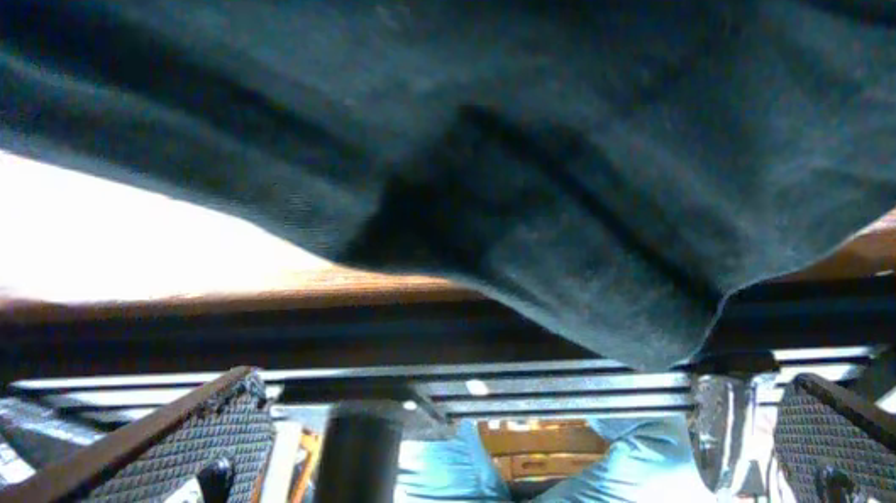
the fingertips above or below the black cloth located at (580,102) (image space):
below
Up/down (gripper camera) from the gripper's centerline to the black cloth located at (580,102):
up
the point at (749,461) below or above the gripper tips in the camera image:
below
